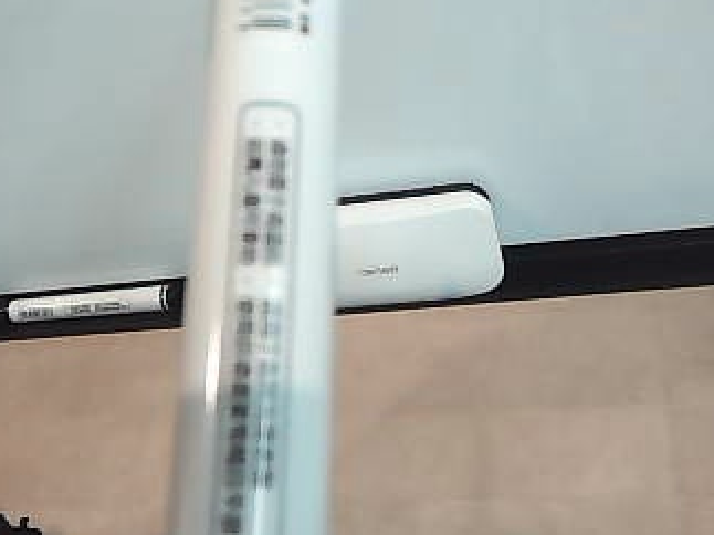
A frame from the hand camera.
Q: Which one is closer to the lens, point column 350, row 399 or point column 268, row 279, in this image?
A: Point column 268, row 279.
Q: how far away is point column 135, row 476 from the camera in this shot
A: Around 1.44 m.
Q: Guess how far point column 155, row 405 is from the lens.
A: Around 1.53 m.
Q: Say which is nearer to the lens: point column 626, row 399 or point column 116, row 268.
A: Point column 116, row 268.
Q: what is distance of point column 129, row 474 to the camera
A: Around 1.44 m.
